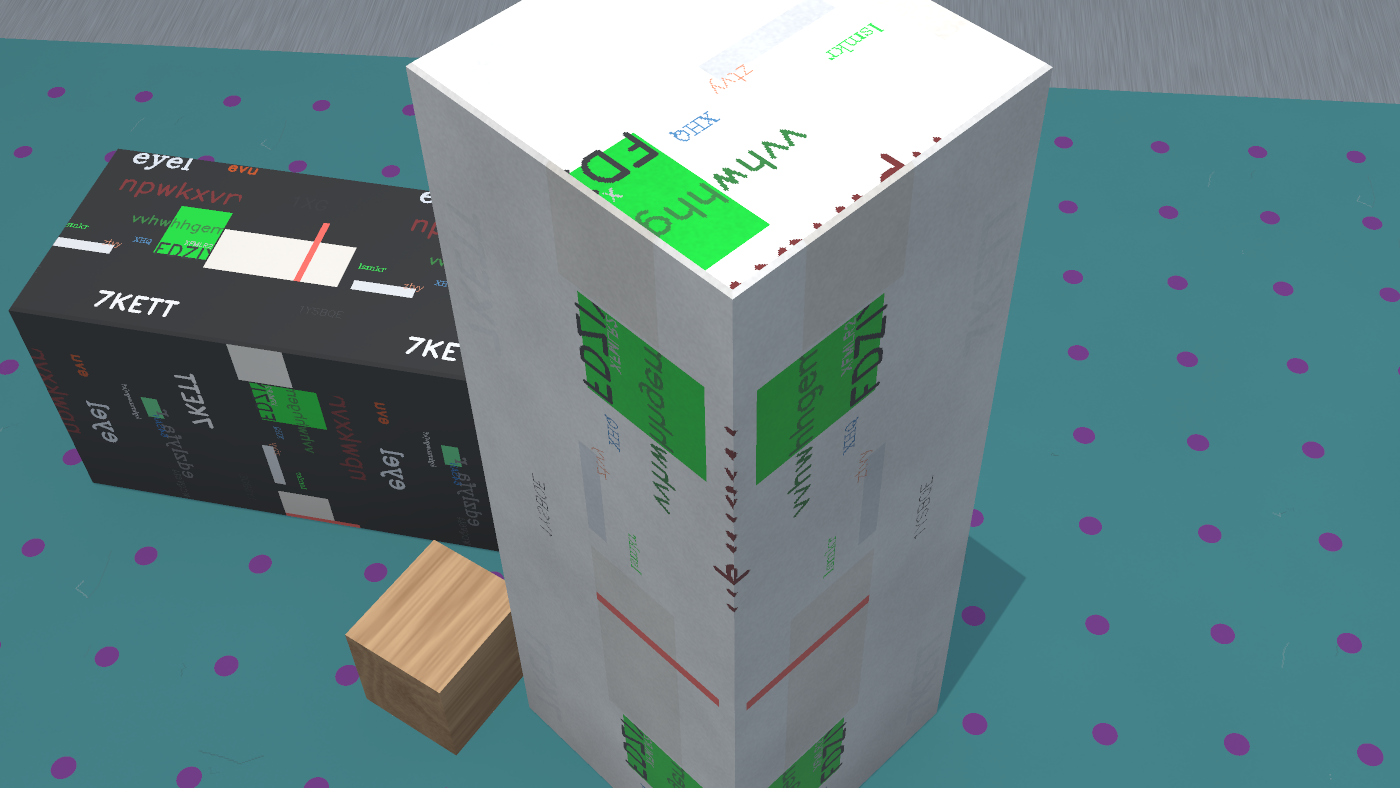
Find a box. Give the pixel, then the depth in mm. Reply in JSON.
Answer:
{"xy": [261, 346], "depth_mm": 410}

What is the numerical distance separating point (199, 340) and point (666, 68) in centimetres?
19.5

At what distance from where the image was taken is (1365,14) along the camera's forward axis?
1.800 meters

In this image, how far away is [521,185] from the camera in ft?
0.854

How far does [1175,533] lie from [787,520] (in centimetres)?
20.8

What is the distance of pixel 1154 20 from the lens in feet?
5.905

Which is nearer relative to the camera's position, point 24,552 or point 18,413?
point 24,552

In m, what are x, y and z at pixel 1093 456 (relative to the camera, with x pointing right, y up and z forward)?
(0.115, -0.018, 0.475)

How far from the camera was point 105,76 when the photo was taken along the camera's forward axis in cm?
60.0

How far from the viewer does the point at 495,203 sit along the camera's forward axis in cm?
27.1

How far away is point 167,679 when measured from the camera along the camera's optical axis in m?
0.432

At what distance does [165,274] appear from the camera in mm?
427

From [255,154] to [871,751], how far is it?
31.2 centimetres

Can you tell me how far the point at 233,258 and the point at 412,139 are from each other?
15.5 centimetres

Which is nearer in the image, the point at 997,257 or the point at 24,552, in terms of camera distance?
the point at 997,257

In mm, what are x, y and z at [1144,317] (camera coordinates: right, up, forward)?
(139, 24, 511)

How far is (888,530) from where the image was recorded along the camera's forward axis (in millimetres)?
325

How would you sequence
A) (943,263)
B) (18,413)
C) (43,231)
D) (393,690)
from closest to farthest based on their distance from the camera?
1. (943,263)
2. (393,690)
3. (18,413)
4. (43,231)
